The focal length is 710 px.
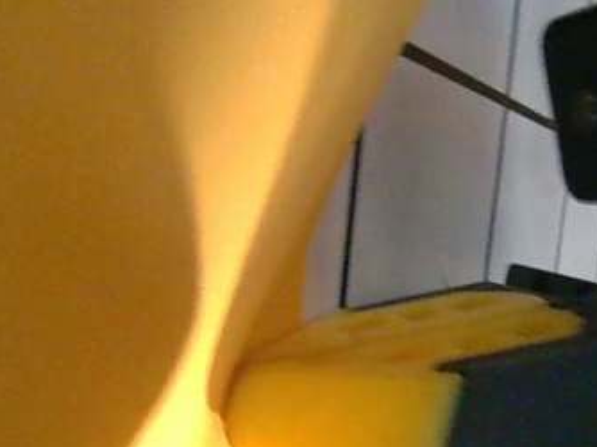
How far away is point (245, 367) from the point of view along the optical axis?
0.122m

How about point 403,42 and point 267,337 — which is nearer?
point 267,337

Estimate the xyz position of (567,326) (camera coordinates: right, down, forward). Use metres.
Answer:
(0.046, 0.018, 0.124)

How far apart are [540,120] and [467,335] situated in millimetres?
177

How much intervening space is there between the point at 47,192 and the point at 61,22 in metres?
0.020

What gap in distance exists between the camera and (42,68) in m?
0.080

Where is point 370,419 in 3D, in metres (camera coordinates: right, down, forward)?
(0.011, 0.030, 0.108)

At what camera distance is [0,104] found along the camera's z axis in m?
0.077

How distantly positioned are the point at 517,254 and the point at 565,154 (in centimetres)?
11.3

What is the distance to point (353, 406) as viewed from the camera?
110 millimetres

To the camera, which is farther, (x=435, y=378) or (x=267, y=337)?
(x=267, y=337)

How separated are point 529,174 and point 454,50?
0.091 m

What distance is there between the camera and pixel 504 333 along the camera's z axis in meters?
0.126

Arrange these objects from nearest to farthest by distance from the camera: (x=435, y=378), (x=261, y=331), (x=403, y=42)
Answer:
(x=435, y=378)
(x=261, y=331)
(x=403, y=42)

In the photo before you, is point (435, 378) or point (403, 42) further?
point (403, 42)

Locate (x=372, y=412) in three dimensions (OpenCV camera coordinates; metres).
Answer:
(0.011, 0.029, 0.108)

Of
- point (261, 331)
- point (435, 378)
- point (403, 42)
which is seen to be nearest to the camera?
point (435, 378)

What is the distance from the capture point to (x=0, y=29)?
78 millimetres

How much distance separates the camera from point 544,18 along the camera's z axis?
0.269m

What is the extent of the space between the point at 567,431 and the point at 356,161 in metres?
0.071

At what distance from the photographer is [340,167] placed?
0.495 feet

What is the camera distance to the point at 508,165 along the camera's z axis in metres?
0.252

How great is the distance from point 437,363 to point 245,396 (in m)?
0.033
